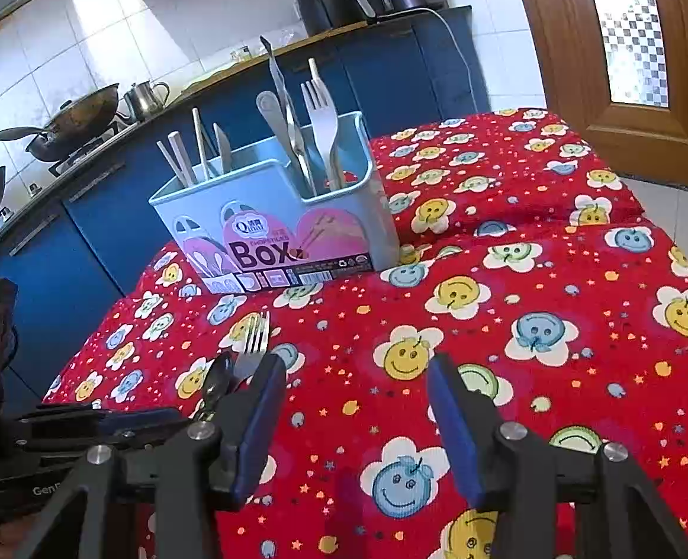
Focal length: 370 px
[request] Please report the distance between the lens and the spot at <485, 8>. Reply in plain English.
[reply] The spot at <485, 8> is at a depth of 112.6cm.
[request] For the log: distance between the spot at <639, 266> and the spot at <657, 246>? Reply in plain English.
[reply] The real-world distance between the spot at <639, 266> and the spot at <657, 246> is approximately 2.7cm.
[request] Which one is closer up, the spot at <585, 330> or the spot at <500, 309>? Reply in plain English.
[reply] In the depth comparison of the spot at <585, 330> and the spot at <500, 309>, the closer one is the spot at <585, 330>.
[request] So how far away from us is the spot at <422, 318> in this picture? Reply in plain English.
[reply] Measured from the camera, the spot at <422, 318> is 21.2cm away.
